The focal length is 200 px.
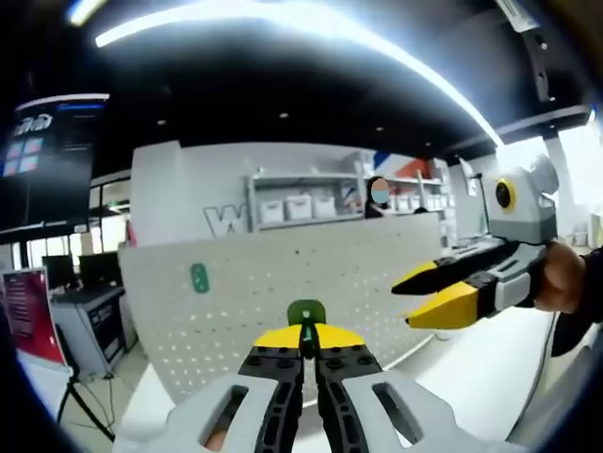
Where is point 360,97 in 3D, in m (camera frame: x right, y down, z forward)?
(0.741, -1.768, 2.159)

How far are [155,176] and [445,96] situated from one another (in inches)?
173.15

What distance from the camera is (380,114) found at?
2.52 metres

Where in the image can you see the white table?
(476, 363)

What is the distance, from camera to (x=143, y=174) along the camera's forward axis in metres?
2.00

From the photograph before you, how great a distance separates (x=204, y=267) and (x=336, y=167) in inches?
128.98

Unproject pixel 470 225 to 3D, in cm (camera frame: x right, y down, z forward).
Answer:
(406.4, -14.7, 365.3)

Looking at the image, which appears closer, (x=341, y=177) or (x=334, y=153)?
(x=341, y=177)

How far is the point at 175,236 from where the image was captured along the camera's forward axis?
221.4 centimetres

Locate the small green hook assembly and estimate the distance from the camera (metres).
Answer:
(305,314), 0.122 metres

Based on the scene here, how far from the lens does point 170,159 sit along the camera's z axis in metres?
2.18

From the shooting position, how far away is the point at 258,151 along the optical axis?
276.6 centimetres

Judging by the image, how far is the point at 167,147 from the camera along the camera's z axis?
7.066 ft

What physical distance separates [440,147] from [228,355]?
5046 millimetres

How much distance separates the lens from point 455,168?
13.224ft

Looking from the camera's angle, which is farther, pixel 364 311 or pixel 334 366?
pixel 364 311

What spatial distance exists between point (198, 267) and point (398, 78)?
2.85m

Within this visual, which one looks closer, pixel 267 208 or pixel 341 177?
pixel 267 208

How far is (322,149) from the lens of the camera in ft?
10.39
